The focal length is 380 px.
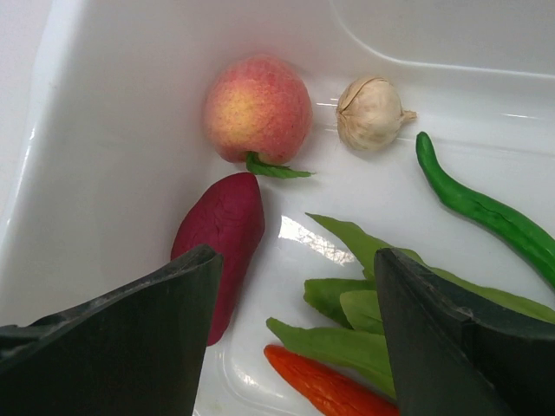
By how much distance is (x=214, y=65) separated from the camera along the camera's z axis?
0.792 feet

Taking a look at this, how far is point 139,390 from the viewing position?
8.0 centimetres

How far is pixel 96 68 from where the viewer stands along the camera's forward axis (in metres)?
0.171

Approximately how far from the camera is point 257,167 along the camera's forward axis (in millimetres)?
248

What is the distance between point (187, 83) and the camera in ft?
0.753

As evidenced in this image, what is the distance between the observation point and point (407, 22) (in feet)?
0.656

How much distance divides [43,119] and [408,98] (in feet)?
0.706

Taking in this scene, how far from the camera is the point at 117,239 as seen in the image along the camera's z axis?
198 millimetres

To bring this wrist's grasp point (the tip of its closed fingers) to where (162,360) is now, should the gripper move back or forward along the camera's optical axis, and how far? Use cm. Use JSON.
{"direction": "back", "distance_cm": 5.6}

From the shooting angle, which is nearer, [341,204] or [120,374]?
[120,374]

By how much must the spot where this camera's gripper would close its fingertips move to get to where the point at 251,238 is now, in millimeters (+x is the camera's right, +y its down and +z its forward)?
(-24, 2, 88)

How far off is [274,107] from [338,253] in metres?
0.107

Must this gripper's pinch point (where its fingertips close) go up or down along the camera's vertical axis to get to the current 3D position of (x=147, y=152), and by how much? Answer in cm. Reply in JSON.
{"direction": "up", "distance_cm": 4.8}

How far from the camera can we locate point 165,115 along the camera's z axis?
0.718ft

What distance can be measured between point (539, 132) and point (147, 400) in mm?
274

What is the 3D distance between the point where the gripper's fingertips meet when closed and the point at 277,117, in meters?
0.100

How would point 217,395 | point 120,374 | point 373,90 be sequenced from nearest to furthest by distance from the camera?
point 120,374 < point 373,90 < point 217,395

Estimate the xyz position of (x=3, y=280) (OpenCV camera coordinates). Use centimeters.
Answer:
(-10.2, 2.7, 14.5)

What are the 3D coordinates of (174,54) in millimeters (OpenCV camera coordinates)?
(-57, -86, 212)

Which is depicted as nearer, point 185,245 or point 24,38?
point 185,245

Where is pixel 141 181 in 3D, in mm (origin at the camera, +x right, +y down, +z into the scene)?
(-74, -15, 210)

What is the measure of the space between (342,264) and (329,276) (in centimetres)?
1.2

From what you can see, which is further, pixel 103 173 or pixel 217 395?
pixel 217 395

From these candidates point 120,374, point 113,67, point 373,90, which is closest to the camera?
point 120,374

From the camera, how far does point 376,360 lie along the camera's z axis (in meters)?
0.197

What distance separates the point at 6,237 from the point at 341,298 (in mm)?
159

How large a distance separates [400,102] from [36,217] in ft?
0.677
